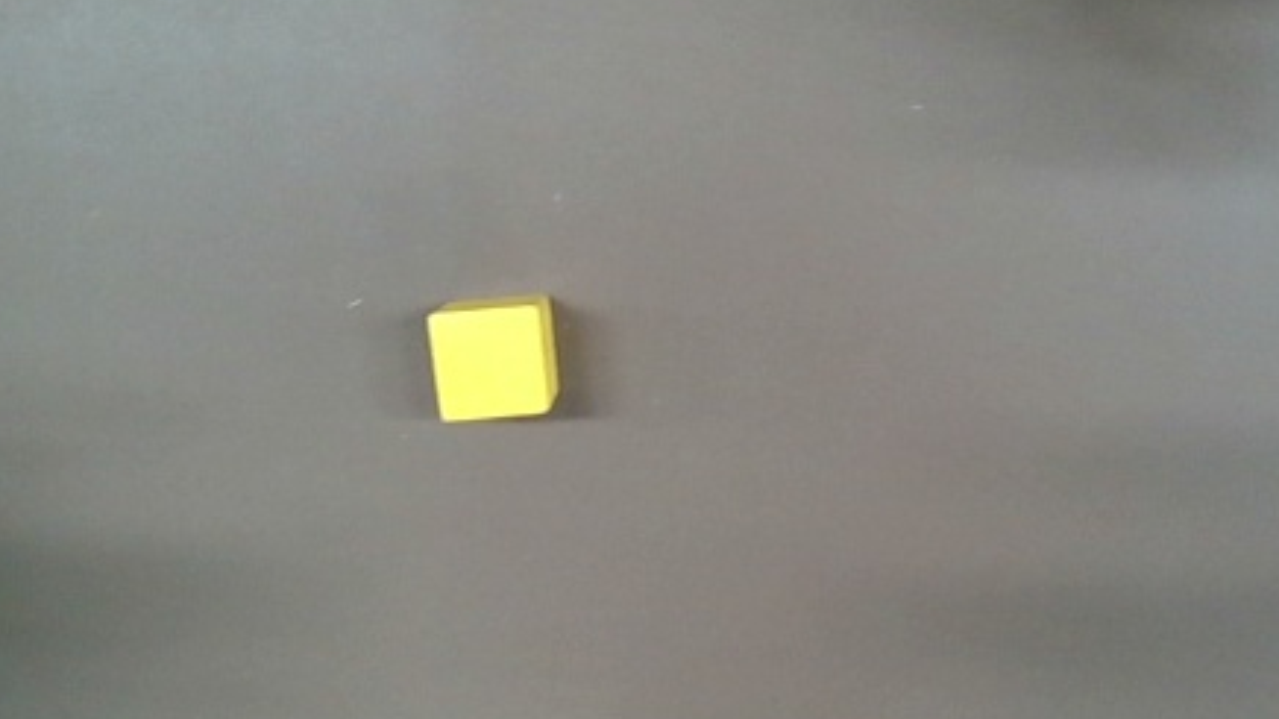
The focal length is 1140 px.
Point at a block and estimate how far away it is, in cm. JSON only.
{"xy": [488, 359], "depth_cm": 50.5}
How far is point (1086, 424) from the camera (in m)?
0.557
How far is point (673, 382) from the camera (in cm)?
55.7
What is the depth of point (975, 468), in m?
0.563
